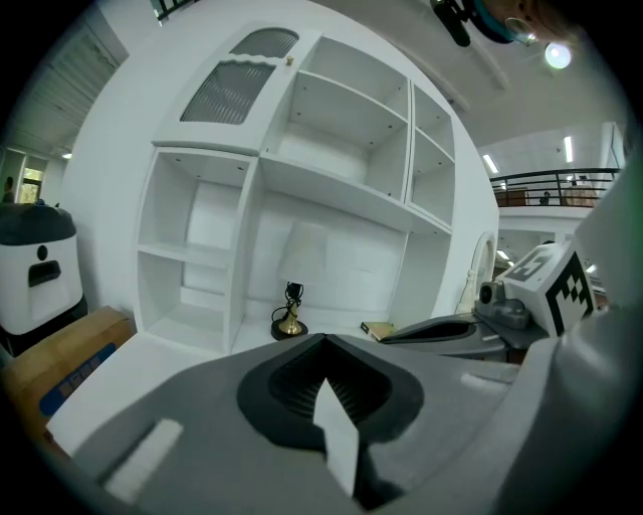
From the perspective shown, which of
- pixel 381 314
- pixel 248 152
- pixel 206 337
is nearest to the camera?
pixel 248 152

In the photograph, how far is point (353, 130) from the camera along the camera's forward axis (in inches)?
19.01

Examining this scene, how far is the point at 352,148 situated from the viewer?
0.570 m

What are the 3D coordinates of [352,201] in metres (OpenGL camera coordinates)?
(0.094, 0.190, -0.471)

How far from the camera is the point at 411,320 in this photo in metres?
0.600

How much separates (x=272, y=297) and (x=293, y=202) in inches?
14.83

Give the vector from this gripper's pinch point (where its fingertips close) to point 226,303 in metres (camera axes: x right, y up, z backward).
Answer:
(-0.229, -0.046, -0.197)

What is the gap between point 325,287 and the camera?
63.1 cm

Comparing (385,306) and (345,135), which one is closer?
(345,135)

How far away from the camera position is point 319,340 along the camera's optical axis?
10.0 centimetres

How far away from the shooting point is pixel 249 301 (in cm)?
53.7

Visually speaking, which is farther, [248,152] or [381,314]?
[381,314]

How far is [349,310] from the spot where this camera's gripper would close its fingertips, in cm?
60.8

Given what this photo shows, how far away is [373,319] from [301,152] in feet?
2.670

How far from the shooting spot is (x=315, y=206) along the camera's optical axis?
57.6 centimetres

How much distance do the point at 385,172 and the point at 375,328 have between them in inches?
25.57

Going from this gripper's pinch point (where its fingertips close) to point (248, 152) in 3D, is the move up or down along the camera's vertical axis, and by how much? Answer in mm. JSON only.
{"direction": "up", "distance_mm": 285}

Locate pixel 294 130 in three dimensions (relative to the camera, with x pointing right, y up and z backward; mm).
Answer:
(-113, 520, -495)

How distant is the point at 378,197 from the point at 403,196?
9.0cm

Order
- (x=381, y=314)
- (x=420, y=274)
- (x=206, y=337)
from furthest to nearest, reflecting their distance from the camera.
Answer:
(x=381, y=314) > (x=420, y=274) > (x=206, y=337)

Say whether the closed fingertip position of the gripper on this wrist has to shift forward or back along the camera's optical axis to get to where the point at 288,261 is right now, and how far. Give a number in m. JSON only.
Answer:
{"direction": "forward", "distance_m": 0.308}

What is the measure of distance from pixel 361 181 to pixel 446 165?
397mm

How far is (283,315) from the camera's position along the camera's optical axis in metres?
0.562

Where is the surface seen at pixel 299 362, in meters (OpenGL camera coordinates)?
(-0.013, -0.056, -0.073)

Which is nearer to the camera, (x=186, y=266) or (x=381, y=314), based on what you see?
(x=186, y=266)

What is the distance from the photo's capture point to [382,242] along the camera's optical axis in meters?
0.683

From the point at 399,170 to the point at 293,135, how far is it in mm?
424
